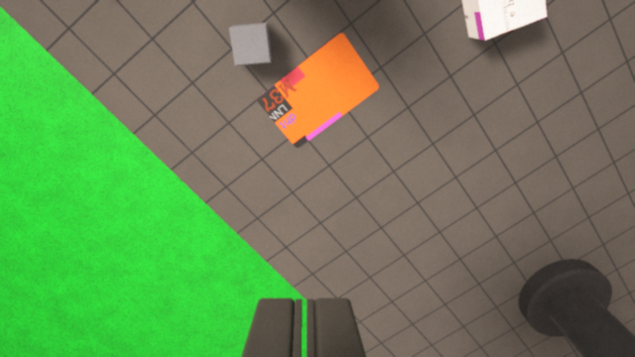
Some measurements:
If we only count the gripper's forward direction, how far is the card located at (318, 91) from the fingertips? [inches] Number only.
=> 10.2
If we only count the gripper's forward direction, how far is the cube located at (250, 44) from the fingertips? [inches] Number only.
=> 9.1
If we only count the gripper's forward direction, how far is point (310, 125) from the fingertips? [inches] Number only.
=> 10.2
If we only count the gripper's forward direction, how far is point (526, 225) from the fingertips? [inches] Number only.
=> 10.6
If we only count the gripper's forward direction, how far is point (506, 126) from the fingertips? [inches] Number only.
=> 10.5
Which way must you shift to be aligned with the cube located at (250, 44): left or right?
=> left
